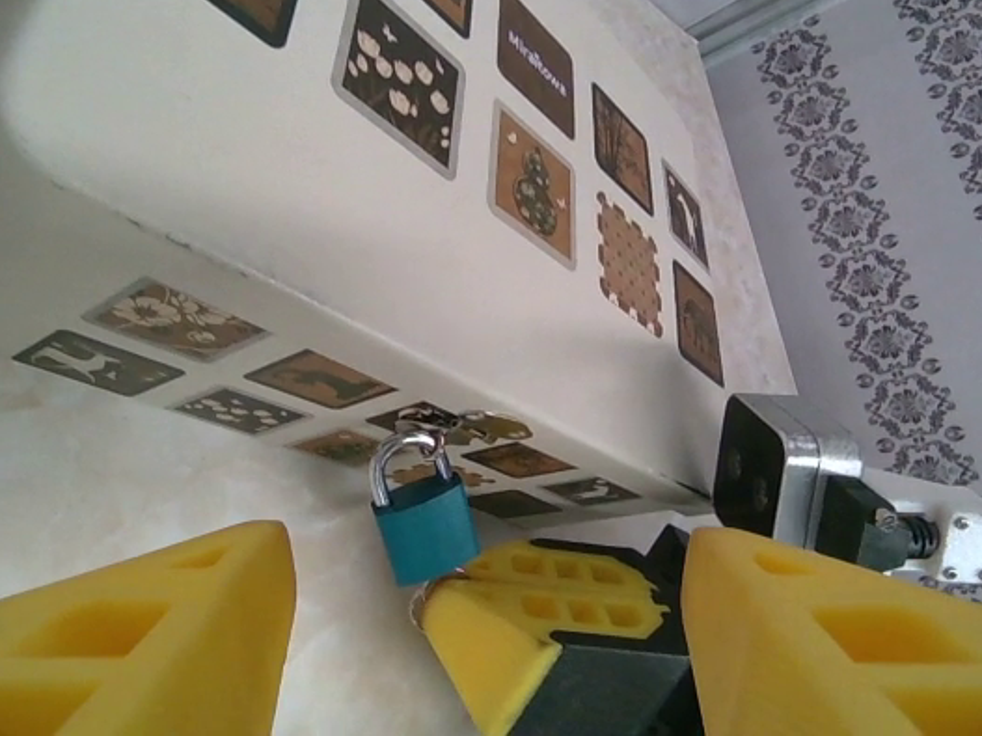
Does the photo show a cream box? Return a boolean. True
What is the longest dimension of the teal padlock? I'd say 0.039 m.
